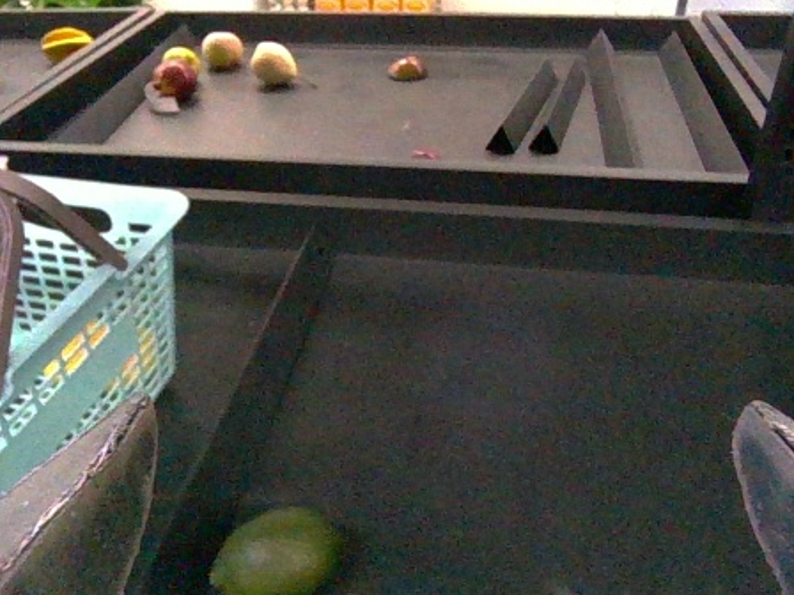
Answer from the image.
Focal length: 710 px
Operator: how far sideways is the avocados at column 275, row 555 from the tool tip
Give it in centimetres.
Robot: 8.6 cm left
Operator: Along the approach direction, how far must the gripper still advance to reach the avocados at column 275, row 555? Give it in centimetres.
Robot: 24.4 cm
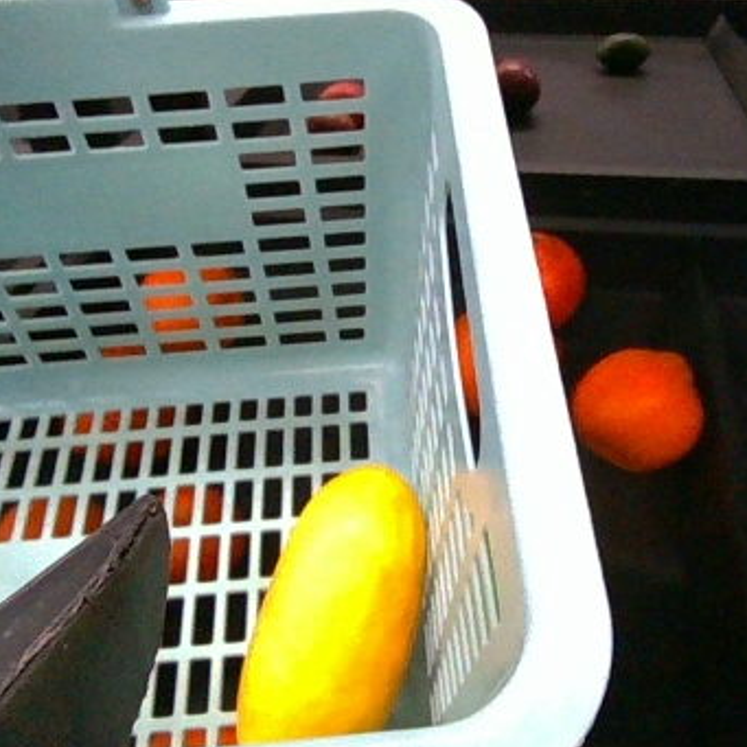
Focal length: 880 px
Operator: how far sideways is the mango at column 334, row 603 from the tool tip
Give it in centimetres.
Robot: 4.7 cm left
Operator: Along the approach direction, how far must the gripper still advance to reach the mango at column 334, row 603? Give it in centimetres.
Robot: 12.6 cm
